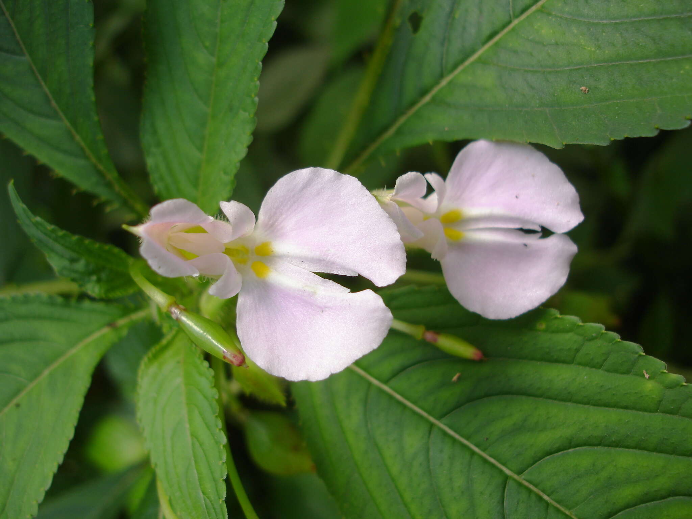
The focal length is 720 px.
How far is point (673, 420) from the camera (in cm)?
9.0
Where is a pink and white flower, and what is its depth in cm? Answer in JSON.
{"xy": [286, 267], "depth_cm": 8.8}
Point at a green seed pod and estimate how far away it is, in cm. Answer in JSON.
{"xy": [207, 336], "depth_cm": 7.9}
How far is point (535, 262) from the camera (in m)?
0.096
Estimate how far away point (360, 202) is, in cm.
8.3
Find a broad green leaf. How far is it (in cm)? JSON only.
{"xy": [77, 255], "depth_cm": 9.4}
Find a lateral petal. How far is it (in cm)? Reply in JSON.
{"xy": [512, 184], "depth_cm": 9.7}
